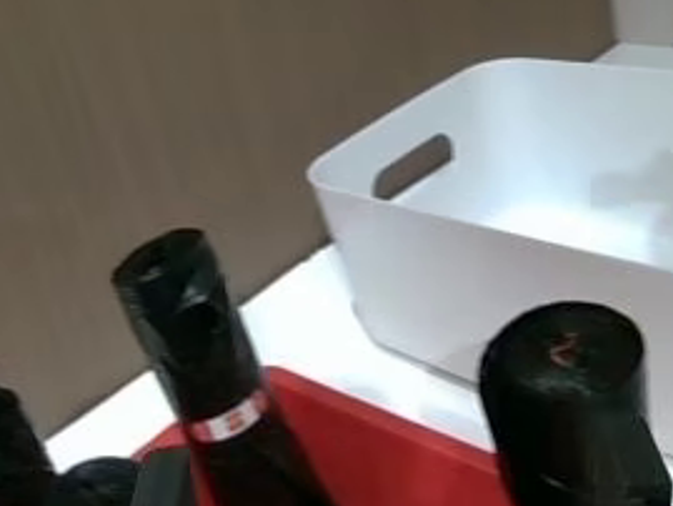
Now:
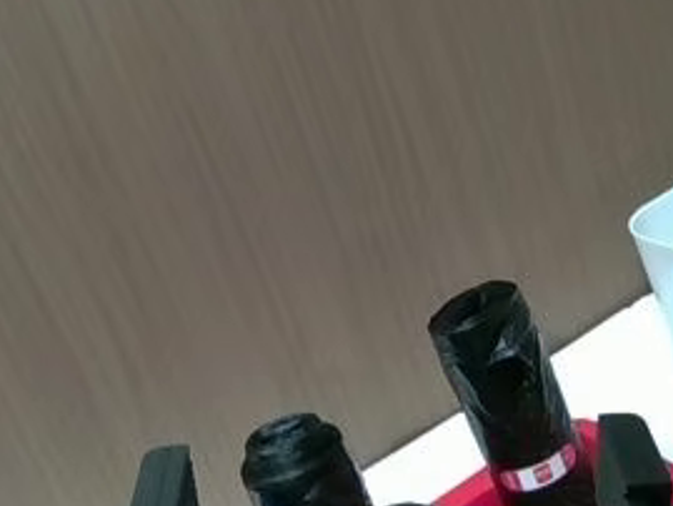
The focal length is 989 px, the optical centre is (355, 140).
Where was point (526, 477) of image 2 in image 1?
[218, 426]
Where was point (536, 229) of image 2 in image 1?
[218, 183]
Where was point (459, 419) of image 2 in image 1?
[146, 377]
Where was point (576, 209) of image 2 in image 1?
[257, 162]
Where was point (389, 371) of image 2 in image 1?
[65, 337]
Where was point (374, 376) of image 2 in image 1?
[49, 343]
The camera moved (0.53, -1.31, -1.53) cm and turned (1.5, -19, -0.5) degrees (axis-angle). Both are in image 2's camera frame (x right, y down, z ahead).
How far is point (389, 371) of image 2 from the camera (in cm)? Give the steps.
In image 1: (65, 337)
Lens distortion: small
Corrected for the turn = (65, 337) rotated by (-1.5, 19, 0.5) degrees = (399, 355)
Parallax in y = 355 - 371 = -16 px
Pixels from centre = 355 - 140 = 215 px
Depth = (focal length · move down - pixels from centre · move ahead) / parallax = (989 · (-1.31) - 215 · (-1.53)) / (-16) = (-1295.59 - (-328.95)) / (-16) = -966.64 / (-16) = 60.4 cm
